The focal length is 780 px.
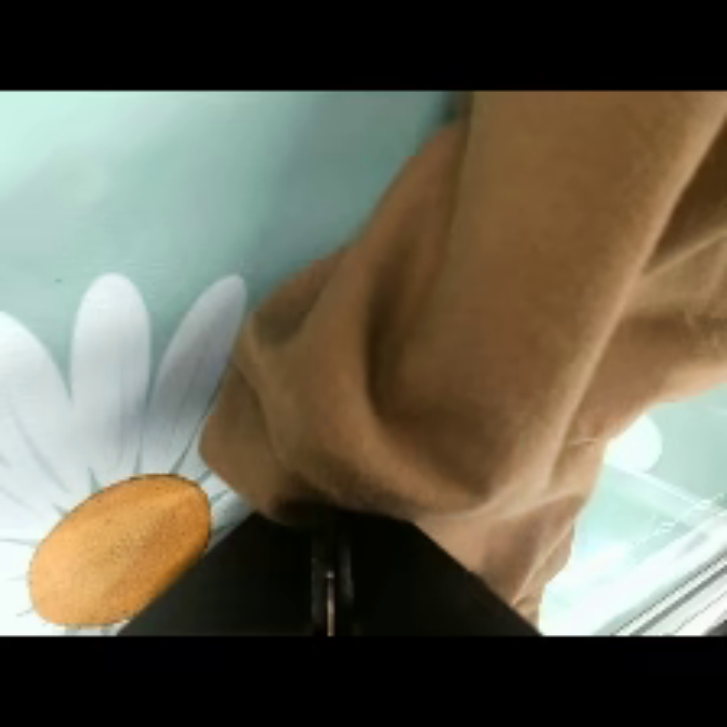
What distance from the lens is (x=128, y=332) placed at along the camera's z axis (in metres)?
0.123

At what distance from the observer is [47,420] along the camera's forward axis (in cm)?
12.3

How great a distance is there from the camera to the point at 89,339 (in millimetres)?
120

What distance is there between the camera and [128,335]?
0.124m

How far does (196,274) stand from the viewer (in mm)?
125
